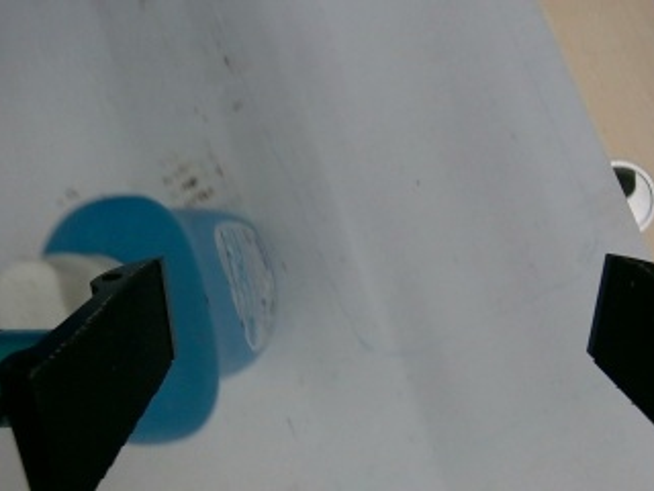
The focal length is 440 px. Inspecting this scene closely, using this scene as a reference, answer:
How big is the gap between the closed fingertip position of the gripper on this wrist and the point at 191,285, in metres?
0.06

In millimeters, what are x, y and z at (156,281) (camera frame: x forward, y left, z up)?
(91, 35, -7)

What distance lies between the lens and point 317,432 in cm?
29.2

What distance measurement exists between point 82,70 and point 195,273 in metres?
0.24

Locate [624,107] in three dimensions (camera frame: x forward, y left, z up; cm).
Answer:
(31.3, -21.3, 9.9)

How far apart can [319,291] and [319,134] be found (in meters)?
0.10

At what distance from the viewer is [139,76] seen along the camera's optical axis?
29.8 centimetres

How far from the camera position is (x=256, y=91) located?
0.30 m

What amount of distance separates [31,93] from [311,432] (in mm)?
295

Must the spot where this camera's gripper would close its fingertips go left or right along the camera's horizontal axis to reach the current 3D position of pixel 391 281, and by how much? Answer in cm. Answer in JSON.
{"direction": "right", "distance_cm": 3.2}

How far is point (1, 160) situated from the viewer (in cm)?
29.9

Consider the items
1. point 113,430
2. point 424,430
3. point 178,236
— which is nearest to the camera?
point 113,430

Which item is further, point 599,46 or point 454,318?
point 599,46

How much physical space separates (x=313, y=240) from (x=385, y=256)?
0.05 metres

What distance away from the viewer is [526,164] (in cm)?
29.4

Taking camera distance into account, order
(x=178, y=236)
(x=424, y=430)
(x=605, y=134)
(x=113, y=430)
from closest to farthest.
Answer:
1. (x=113, y=430)
2. (x=178, y=236)
3. (x=424, y=430)
4. (x=605, y=134)

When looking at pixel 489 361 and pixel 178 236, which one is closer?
pixel 178 236

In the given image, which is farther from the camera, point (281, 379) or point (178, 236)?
point (281, 379)

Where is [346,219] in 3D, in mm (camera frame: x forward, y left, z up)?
(295, -13, 17)

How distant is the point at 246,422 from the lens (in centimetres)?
29.3

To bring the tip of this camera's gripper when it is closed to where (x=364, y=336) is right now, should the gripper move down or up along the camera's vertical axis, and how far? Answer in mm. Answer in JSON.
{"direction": "down", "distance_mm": 52}

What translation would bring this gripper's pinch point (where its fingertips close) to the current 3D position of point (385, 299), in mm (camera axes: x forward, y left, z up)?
(181, -28, -27)

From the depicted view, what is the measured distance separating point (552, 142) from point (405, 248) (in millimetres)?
122

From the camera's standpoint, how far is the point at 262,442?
29.2 centimetres

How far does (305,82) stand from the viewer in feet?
0.97

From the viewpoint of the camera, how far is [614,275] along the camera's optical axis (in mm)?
88

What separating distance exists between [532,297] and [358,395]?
0.13m
